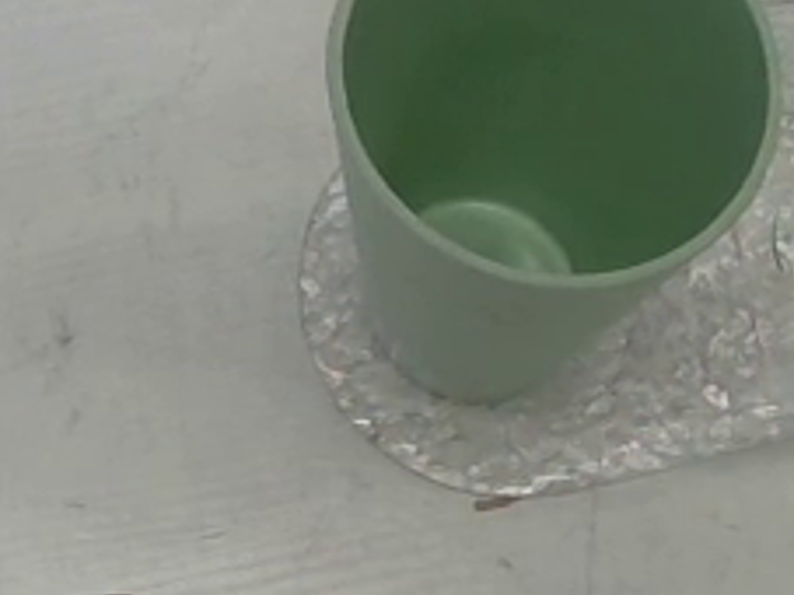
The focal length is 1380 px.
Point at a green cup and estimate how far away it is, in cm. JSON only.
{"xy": [550, 50], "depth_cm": 31.6}
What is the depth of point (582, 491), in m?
0.380
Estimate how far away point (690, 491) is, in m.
0.384
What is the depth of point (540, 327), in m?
0.283
